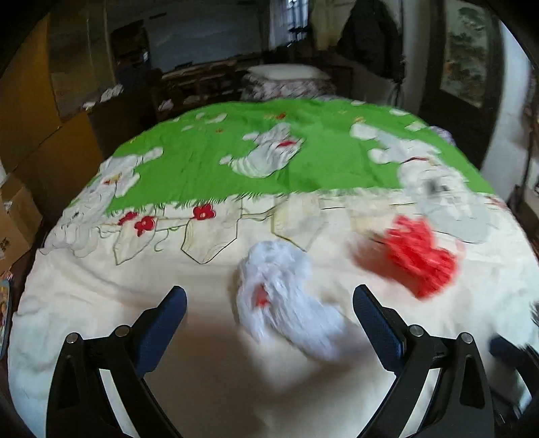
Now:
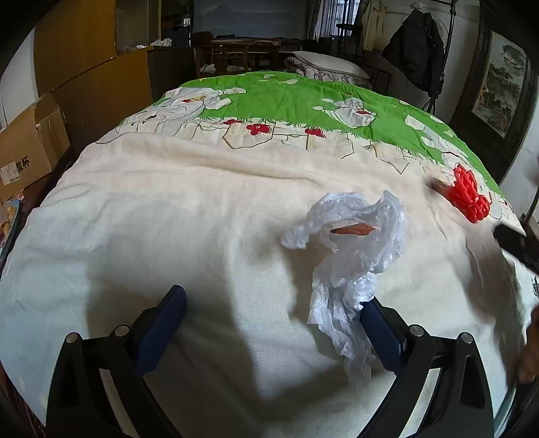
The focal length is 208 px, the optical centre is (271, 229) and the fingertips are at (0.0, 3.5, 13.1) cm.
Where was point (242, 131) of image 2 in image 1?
[130, 233]
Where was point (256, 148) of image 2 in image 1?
[133, 261]
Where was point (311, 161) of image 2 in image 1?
[173, 276]
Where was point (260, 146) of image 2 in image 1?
[137, 257]
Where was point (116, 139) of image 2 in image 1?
[49, 254]
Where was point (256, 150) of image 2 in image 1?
[132, 265]
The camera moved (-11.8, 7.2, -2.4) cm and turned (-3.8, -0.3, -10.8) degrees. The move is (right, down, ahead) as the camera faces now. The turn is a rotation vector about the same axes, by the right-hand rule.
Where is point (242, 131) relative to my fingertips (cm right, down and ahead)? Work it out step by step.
In image 1: (130, 233)
Lens distortion: too large to triangulate
Estimated depth ~ 21.2 cm
Right of the camera ~ -3.3 cm
Down from the camera ~ -10.9 cm
Offset = (right, down, depth) - fingertips = (-3.3, -10.9, 21.2) - (0.0, 3.5, 13.1) = (-3.3, -14.4, 8.1) cm
Would the fingertips close on that exact spot? no
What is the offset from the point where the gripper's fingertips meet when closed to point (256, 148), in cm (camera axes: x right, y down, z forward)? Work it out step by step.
In image 1: (133, 261)
Lens distortion: too large to triangulate
Estimated depth ~ 18.9 cm
Right of the camera ~ -1.5 cm
Down from the camera ~ -7.8 cm
Offset = (right, down, depth) - fingertips = (-1.5, -7.8, 18.9) - (0.0, 3.5, 13.1) = (-1.5, -11.3, 5.8) cm
Would the fingertips close on that exact spot? no
